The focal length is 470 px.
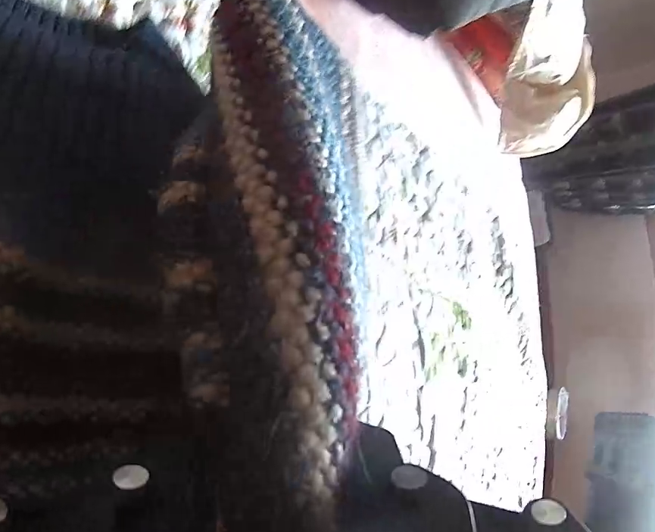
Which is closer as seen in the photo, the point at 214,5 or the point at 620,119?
the point at 214,5

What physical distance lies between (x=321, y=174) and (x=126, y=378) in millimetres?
96

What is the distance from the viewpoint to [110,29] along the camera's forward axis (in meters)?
0.178

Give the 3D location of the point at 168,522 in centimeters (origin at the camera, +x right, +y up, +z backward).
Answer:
(-2.7, -4.5, -6.9)

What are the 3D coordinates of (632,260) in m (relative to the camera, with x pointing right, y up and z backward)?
(1.481, 0.036, -1.895)

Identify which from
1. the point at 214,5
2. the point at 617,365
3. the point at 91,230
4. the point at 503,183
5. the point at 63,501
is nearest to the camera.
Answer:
the point at 63,501

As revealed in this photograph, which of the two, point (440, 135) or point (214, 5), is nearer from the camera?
point (214, 5)

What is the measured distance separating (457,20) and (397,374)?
0.982ft

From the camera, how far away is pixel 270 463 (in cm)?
8.0

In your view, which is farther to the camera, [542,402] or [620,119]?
[620,119]

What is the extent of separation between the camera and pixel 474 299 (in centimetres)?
47.7

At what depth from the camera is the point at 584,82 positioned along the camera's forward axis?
1.995 feet

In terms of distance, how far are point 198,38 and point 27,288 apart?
186mm

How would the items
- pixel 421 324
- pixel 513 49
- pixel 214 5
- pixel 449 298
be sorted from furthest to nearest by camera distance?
pixel 513 49
pixel 449 298
pixel 421 324
pixel 214 5

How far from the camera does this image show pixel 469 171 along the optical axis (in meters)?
0.531

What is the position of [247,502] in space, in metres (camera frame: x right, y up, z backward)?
(-0.014, -0.044, -0.077)

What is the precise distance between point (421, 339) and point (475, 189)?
0.252m

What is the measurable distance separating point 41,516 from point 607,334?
7.591 ft

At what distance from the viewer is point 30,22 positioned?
5.82 inches

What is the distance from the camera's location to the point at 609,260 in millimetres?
1973

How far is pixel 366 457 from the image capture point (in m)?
0.089

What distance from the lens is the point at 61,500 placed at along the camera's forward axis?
0.065 m

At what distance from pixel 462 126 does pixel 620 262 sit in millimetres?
1872
